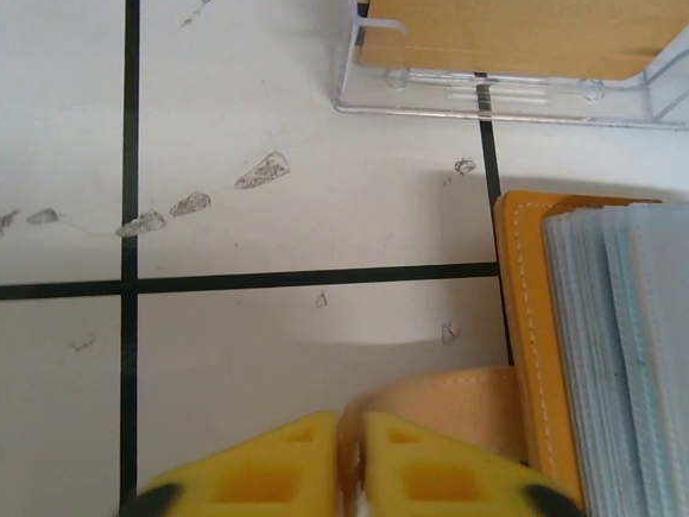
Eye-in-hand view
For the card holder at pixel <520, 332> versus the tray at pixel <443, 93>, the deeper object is the tray.
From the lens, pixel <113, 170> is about 121mm away.
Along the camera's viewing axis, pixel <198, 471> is 68mm out.
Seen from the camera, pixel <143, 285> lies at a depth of 117mm.
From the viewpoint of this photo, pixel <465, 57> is 130mm away.
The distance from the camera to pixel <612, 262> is 113mm.
